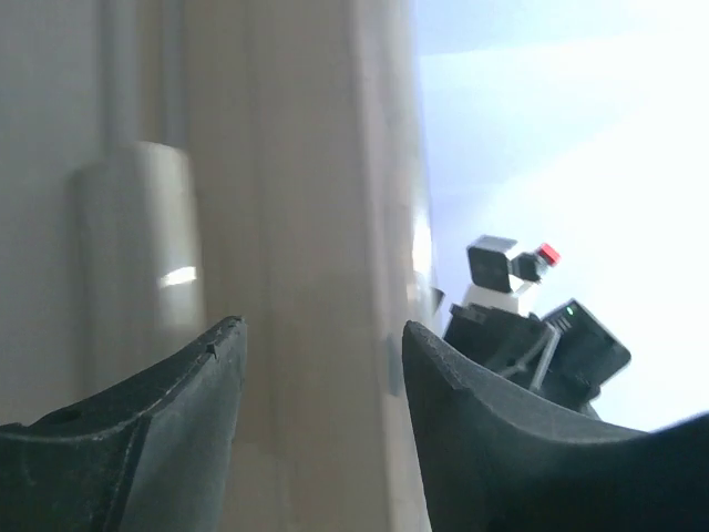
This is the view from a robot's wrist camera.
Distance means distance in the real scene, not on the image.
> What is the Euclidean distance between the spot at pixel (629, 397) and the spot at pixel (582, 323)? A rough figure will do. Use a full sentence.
The real-world distance between the spot at pixel (629, 397) and the spot at pixel (582, 323) is approximately 50 cm.
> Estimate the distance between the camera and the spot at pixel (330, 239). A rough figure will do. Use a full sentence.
In camera coordinates, the spot at pixel (330, 239) has a depth of 18 cm.
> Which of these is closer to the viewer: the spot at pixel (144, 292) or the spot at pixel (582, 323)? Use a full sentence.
Between the spot at pixel (144, 292) and the spot at pixel (582, 323), the one closer to the camera is the spot at pixel (144, 292).
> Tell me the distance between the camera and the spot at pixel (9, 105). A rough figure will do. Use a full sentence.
The spot at pixel (9, 105) lies at roughly 17 cm from the camera.
